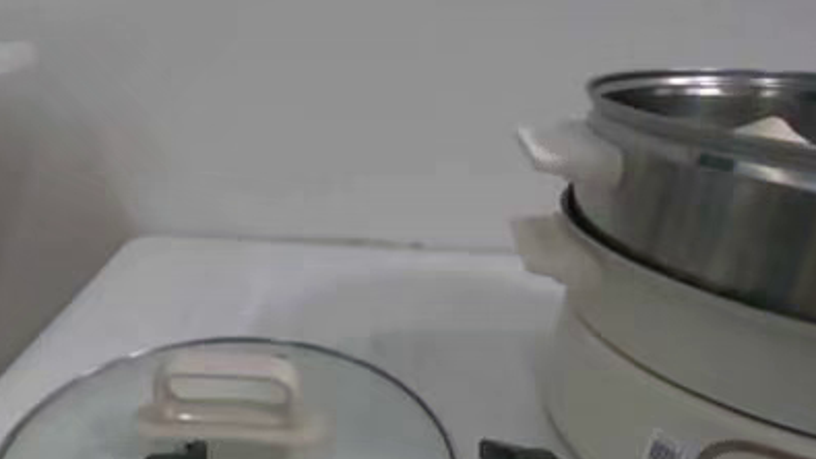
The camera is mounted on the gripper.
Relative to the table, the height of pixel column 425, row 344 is 0.0 centimetres.
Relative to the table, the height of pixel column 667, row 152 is 20.7 centimetres.
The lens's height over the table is 28.7 centimetres.
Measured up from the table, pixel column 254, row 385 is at 5.3 centimetres.
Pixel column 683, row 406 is 8.6 centimetres above the table.
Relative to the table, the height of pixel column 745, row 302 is 15.2 centimetres.
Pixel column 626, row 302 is 12.6 centimetres above the table.
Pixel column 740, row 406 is 9.8 centimetres above the table.
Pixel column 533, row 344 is 0.0 centimetres above the table.
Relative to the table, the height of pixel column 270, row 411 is 4.2 centimetres.
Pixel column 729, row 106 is 19.8 centimetres above the table.
